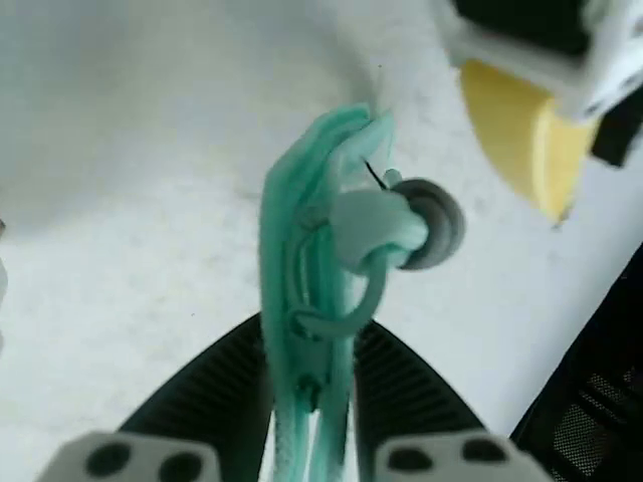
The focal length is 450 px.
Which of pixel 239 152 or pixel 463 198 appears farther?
pixel 463 198

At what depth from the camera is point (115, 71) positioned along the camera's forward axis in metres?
0.196

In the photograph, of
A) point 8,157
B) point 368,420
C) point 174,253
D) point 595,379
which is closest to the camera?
point 368,420

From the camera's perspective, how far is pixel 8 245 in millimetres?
203

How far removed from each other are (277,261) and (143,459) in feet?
0.179

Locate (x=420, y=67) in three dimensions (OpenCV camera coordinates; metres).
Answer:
(0.051, -0.102, 0.267)

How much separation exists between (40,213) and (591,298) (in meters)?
0.479

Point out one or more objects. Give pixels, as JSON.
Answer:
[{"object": "teal zipper band", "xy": [292, 302]}]

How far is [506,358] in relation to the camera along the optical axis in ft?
1.438

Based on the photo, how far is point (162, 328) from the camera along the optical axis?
0.256 meters

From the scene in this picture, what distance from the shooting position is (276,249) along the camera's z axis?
115mm

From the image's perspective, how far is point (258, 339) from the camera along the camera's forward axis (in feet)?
0.384

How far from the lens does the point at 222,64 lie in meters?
0.215

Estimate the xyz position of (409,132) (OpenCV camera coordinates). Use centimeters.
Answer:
(4.7, -6.8, 28.1)

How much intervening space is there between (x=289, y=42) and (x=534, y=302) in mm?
325

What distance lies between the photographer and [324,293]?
114 millimetres

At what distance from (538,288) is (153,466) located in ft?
1.332

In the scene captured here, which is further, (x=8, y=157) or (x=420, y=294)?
(x=420, y=294)
